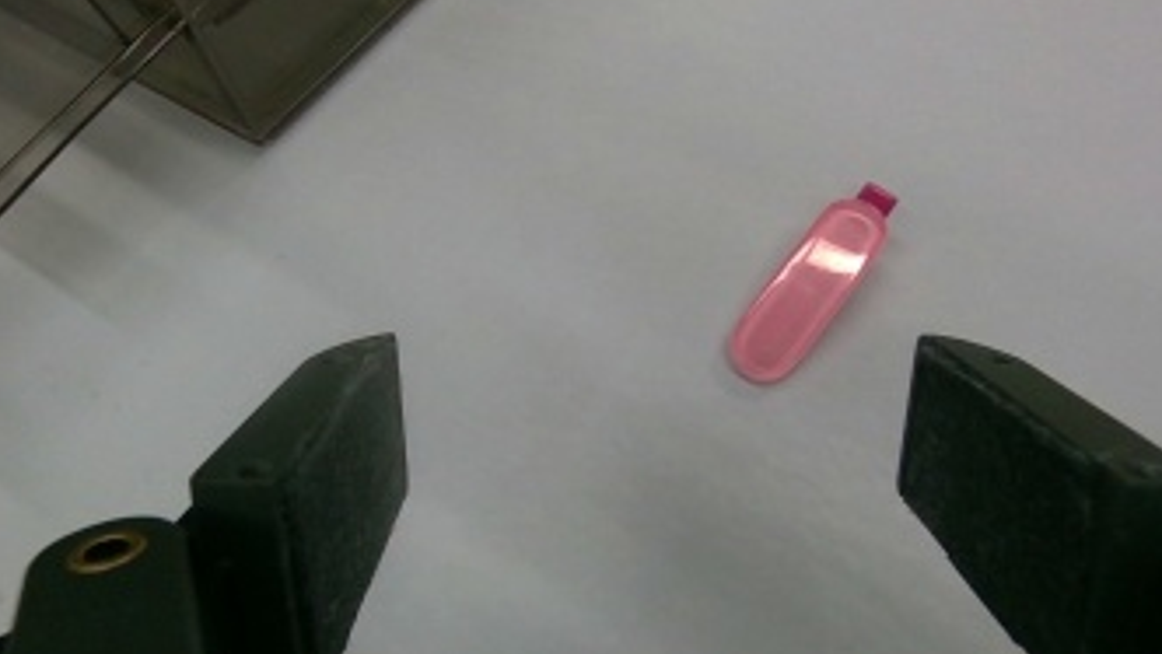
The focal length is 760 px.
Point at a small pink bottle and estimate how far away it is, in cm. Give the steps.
Location: (803, 299)
Edge pixels: (787, 262), (840, 302)
Size in pixels = √((840 − 787)² + (302 − 262)²) = 66 px
Actual size ≈ 1.4 cm
Depth = focal length × actual size / size in pixels = 760 × 1.4 / 66 = 16.1 cm
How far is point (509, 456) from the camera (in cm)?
15.4
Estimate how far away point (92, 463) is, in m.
0.155
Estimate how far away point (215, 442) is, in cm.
15.7
